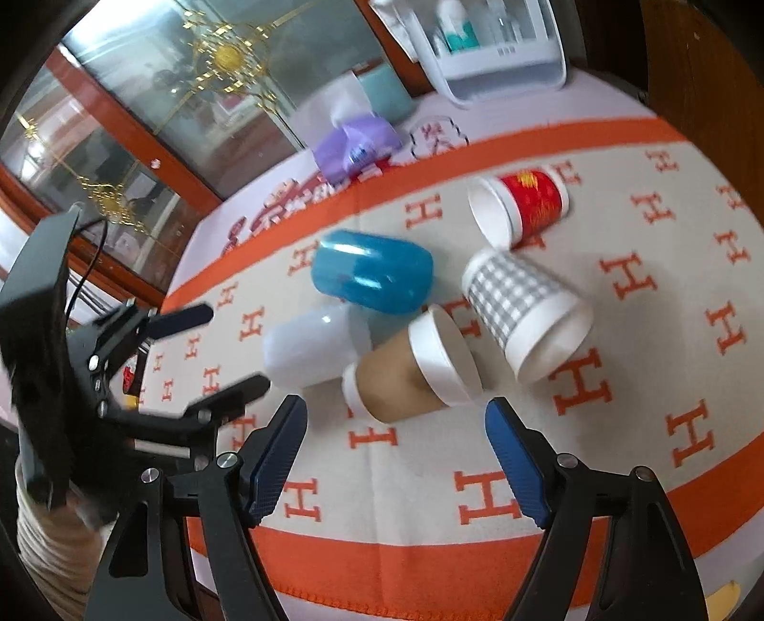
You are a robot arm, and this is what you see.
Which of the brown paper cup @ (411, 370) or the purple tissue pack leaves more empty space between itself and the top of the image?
The brown paper cup.
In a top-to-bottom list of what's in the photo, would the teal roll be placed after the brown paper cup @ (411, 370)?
No.
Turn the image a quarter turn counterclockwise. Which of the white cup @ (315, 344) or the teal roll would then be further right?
The white cup.
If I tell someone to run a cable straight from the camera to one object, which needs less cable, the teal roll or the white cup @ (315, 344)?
The white cup.
